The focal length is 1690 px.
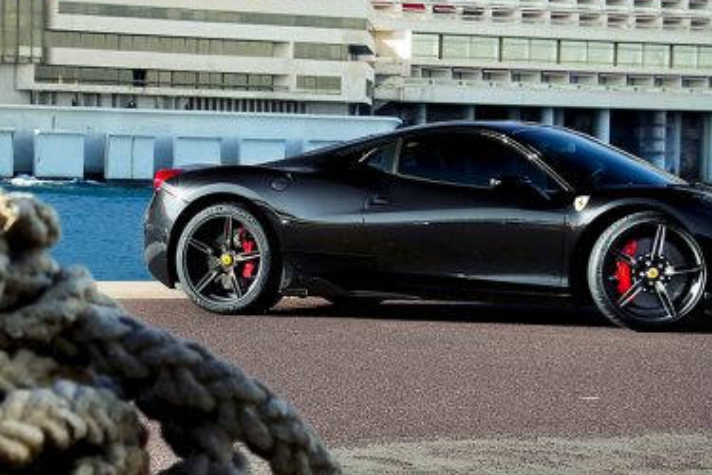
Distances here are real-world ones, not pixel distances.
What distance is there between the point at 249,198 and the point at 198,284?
2.02 feet

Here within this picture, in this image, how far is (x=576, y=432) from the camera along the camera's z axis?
6176 millimetres

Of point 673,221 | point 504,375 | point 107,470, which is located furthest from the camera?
point 673,221

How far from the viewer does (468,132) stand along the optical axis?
988 centimetres

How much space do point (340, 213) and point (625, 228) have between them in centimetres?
163

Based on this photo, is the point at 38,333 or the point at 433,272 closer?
the point at 38,333

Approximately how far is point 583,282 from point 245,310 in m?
1.99

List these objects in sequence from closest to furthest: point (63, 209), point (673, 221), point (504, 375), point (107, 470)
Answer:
point (107, 470) < point (504, 375) < point (673, 221) < point (63, 209)

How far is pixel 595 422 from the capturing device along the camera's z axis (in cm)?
640

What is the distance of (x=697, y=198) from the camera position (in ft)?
31.0

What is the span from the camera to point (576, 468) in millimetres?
5454

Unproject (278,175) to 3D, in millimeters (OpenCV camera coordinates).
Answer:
(-460, -364, 9957)

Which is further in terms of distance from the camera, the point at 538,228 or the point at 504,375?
the point at 538,228

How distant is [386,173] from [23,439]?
8.29 m

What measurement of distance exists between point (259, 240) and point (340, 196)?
0.55 meters

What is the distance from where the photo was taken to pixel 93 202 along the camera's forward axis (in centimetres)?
6403

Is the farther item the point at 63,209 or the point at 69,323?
the point at 63,209

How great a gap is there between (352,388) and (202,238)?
3.20m

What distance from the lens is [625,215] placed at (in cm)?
949

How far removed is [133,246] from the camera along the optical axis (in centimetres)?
3267

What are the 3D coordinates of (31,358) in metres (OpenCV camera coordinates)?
(-0.33, 0.12, 1.71)

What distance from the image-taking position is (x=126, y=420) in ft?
5.67

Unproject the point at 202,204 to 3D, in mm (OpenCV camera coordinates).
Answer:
(-925, -200, 10130)
